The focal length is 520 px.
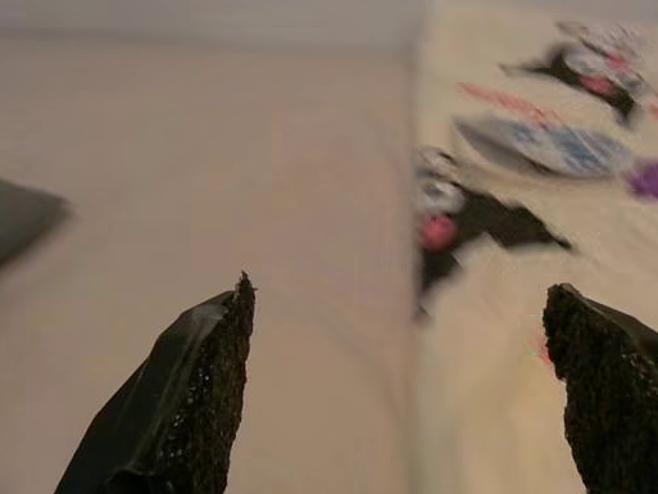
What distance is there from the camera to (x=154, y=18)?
0.887m

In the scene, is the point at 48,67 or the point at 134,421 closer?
the point at 134,421

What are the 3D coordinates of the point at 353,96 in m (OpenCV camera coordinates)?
(0.038, -0.232, 0.802)

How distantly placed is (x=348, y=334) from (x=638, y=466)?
40.2 centimetres

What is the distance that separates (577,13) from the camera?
83.4cm

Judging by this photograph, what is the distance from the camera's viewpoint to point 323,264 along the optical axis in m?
0.533

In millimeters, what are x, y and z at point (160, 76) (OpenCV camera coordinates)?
(-266, -271, 838)

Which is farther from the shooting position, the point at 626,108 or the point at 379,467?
the point at 626,108

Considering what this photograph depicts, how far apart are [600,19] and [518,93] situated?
0.866 ft

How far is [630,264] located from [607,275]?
33mm

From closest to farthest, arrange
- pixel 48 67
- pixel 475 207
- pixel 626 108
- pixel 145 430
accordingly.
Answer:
pixel 145 430
pixel 475 207
pixel 626 108
pixel 48 67

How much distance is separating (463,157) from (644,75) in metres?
0.382

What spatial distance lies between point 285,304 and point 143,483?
0.432m

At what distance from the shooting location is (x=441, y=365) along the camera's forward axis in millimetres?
424

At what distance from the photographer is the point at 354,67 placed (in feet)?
2.824

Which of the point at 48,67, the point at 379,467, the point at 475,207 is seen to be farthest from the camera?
the point at 48,67

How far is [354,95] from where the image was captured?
2.630 feet

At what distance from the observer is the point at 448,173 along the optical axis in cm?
58.7

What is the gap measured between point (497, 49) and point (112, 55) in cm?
62.6

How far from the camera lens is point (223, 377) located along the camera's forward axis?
8.9cm

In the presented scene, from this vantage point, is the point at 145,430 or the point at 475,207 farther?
the point at 475,207

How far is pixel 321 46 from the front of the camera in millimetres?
899

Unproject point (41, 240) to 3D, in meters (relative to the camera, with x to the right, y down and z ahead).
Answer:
(-0.299, -0.007, 0.554)
